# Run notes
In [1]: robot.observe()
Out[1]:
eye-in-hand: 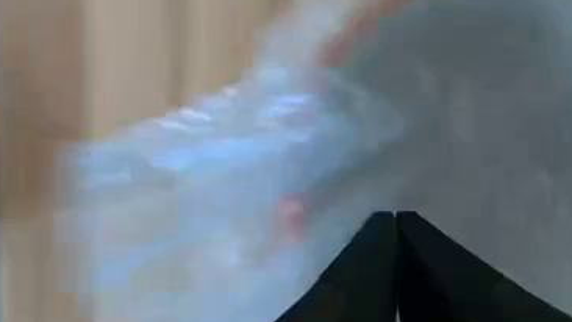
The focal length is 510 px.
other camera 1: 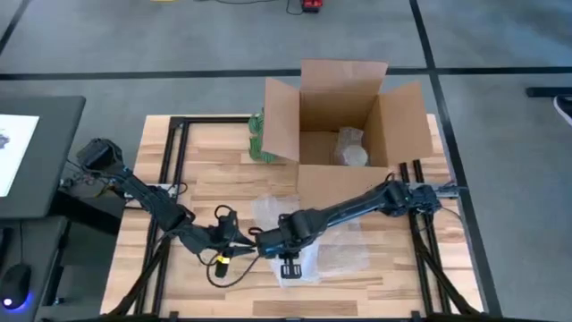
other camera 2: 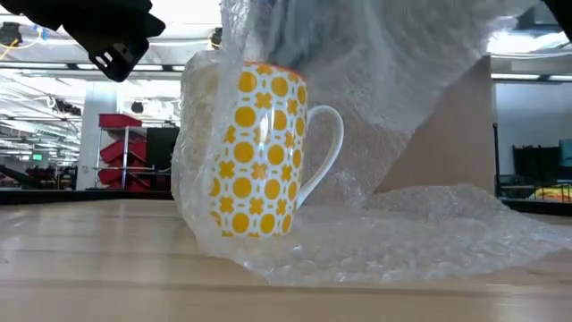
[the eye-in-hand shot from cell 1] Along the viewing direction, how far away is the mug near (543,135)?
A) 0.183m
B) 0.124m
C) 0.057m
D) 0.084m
A
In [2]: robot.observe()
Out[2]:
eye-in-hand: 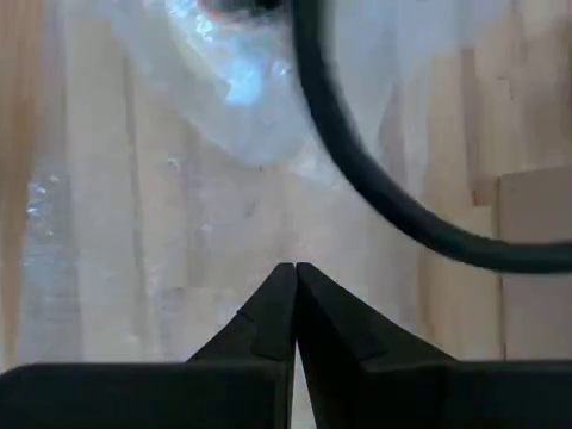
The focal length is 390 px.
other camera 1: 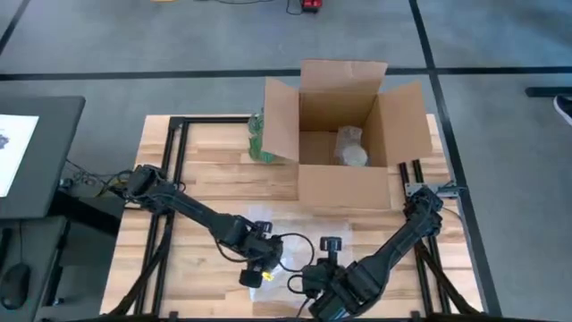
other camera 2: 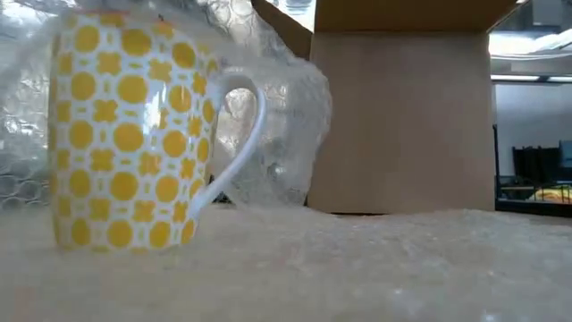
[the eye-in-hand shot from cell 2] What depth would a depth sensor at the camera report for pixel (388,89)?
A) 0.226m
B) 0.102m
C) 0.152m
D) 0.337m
D
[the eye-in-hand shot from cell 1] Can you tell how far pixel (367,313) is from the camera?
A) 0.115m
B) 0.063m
B
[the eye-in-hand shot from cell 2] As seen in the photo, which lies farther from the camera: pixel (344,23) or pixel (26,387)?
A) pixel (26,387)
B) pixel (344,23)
B
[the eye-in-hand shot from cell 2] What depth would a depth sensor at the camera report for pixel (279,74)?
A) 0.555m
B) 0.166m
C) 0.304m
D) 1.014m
C
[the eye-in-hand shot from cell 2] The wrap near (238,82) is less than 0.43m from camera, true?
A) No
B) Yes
B
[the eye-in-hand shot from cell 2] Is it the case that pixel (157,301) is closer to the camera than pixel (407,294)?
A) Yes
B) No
A
